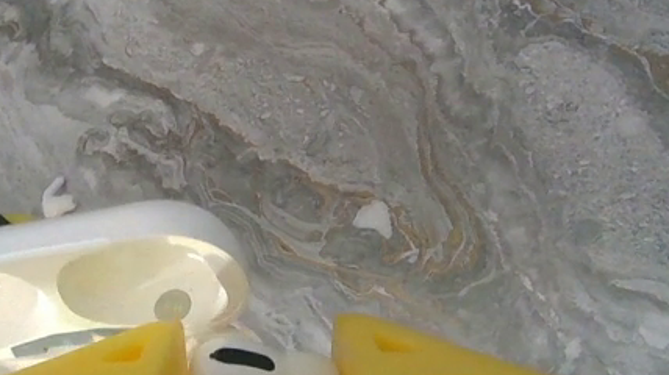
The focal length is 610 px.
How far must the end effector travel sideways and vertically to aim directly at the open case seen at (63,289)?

Left: 3.2 cm / up: 0.4 cm.

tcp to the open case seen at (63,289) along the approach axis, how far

Approximately 0.9 cm.

